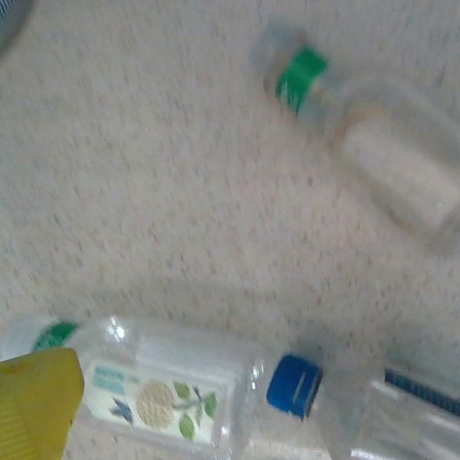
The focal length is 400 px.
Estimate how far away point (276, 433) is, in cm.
24.9
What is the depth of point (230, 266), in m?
0.27
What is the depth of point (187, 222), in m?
0.27
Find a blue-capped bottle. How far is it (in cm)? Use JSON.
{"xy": [380, 413], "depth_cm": 23.8}
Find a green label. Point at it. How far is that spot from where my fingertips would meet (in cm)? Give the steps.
Where the fingertips would meet: at (278, 367), depth ≈ 9.3 cm
Green label: at (308, 63), depth ≈ 21.6 cm
Ahead = object depth − fingertip depth = 21.6 − 9.3 = 12.3 cm
Right of the fingertips ≈ 1.8 cm
Down from the fingertips ≈ -11.9 cm
Distance = √(ahead² + right² + down²) = √(12.3² + 1.8² + (-11.9)²) = 17.2 cm
